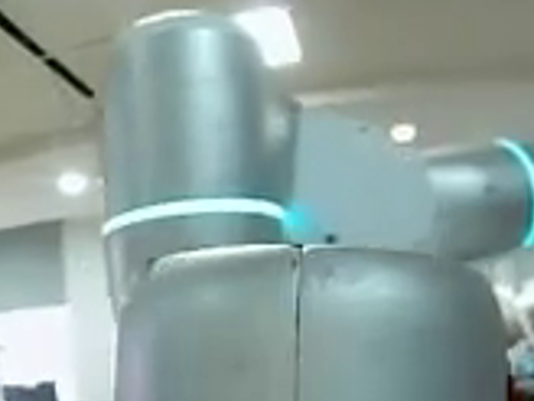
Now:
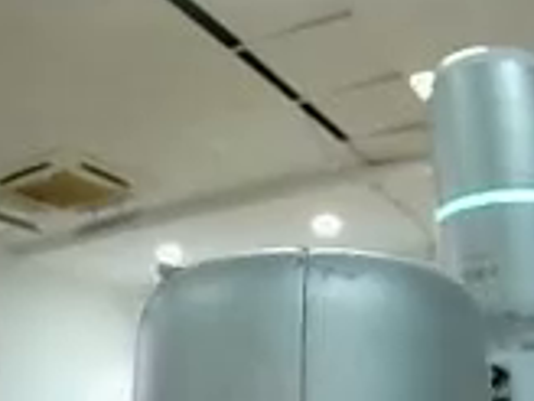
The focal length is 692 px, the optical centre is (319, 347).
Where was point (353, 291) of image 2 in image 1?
moved
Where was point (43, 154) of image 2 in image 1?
out of view
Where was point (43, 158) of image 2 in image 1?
out of view
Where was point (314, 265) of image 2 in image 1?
moved
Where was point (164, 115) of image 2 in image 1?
out of view
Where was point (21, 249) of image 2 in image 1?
out of view
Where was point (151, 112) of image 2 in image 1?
out of view
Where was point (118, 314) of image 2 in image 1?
out of view
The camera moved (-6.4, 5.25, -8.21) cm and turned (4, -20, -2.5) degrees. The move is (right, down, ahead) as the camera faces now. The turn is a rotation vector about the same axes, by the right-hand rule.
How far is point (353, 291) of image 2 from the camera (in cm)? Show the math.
Same point in image 1: it moved, so can't triangulate
Estimated depth ≈ 8.1 cm
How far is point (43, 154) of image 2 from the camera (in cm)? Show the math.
Same point in image 1: out of view, so can't triangulate
Estimated depth ≈ 369.6 cm
